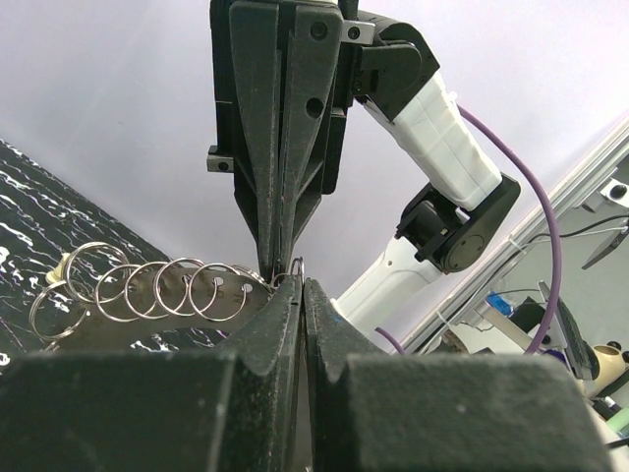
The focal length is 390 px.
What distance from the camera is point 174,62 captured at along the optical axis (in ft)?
2.272

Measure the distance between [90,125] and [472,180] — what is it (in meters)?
0.684

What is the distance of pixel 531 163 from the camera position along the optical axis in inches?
28.65

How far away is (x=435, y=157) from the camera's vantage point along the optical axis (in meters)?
0.376

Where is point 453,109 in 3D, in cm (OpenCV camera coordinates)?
(13.3, -11.8, 34.8)

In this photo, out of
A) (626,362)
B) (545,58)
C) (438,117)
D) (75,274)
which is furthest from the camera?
(626,362)

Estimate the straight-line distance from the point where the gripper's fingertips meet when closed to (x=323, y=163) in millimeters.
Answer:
94

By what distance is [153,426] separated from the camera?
0.110ft

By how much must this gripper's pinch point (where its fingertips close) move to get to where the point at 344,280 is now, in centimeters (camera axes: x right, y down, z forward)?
(8.0, 6.9, 66.4)

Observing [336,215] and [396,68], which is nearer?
[396,68]

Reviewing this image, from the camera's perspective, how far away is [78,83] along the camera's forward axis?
70.6cm

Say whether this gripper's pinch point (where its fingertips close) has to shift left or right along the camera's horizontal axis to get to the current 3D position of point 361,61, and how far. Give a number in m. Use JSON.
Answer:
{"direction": "right", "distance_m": 0.039}

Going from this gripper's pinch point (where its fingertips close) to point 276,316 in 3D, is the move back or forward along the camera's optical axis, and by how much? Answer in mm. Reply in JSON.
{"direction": "back", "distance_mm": 46}

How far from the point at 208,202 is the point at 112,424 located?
2.485 feet

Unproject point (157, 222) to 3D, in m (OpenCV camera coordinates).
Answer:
(-0.301, -0.033, 0.773)

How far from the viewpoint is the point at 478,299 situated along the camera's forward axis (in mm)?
797

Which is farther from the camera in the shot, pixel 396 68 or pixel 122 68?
pixel 122 68

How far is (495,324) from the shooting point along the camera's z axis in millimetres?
816

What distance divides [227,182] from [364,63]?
52.3cm

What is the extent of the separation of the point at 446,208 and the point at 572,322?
1.501ft

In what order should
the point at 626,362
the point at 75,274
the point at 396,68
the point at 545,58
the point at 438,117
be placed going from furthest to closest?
the point at 626,362
the point at 545,58
the point at 75,274
the point at 438,117
the point at 396,68

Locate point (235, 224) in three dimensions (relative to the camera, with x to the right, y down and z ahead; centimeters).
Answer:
(-14.4, -2.9, 77.5)

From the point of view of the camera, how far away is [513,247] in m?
0.765

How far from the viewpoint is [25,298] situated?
1.503 ft

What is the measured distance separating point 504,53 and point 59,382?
81.2 centimetres

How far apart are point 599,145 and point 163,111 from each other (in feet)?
2.682

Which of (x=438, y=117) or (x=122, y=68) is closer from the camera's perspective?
(x=438, y=117)
